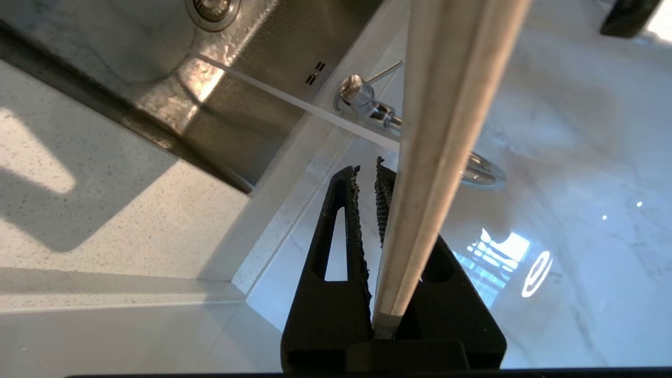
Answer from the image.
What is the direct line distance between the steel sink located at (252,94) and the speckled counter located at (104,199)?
Roughly 366 millimetres.
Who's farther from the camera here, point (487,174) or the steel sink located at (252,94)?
The steel sink located at (252,94) is further.
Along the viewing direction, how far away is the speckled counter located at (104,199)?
I'd say 342 millimetres.
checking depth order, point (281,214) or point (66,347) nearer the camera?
Point (66,347) is in front.
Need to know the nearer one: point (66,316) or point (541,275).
Point (66,316), I think.
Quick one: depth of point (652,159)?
Somewhere near 529 millimetres.
